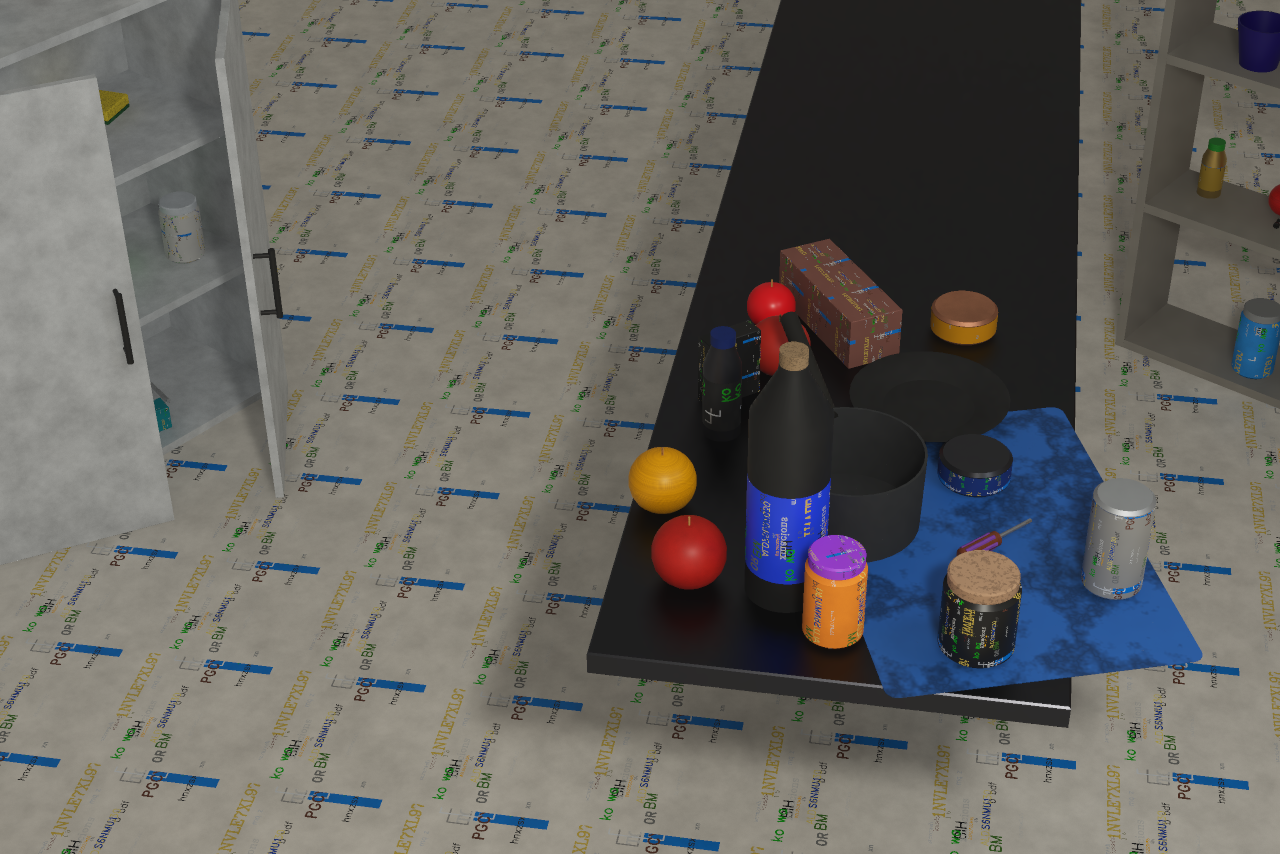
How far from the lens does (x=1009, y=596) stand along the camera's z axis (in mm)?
2117

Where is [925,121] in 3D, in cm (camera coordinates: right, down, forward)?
(43.5, -46.6, 317.1)

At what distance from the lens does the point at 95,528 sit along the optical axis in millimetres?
3480

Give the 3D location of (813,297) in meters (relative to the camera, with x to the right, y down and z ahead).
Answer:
(0.223, -0.166, 2.668)

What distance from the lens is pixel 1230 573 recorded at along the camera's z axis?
3.401m

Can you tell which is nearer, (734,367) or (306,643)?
(734,367)

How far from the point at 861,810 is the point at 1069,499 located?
763 millimetres

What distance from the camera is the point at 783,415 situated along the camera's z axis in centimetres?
210.7

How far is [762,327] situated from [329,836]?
989 millimetres

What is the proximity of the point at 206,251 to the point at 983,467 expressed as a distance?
1794mm

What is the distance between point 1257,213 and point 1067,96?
68.0cm

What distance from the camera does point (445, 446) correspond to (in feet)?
12.162

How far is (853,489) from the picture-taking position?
2.413 metres

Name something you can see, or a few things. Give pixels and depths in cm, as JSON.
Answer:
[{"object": "screwdriver", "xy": [989, 540], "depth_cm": 231.2}, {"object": "bottle", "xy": [786, 481], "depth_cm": 214.1}]

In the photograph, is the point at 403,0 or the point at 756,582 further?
the point at 403,0

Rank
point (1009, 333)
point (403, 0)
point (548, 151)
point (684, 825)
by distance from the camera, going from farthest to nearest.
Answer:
1. point (403, 0)
2. point (548, 151)
3. point (684, 825)
4. point (1009, 333)

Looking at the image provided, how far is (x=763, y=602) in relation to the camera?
2.245 meters

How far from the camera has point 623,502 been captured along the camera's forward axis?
3.570 metres
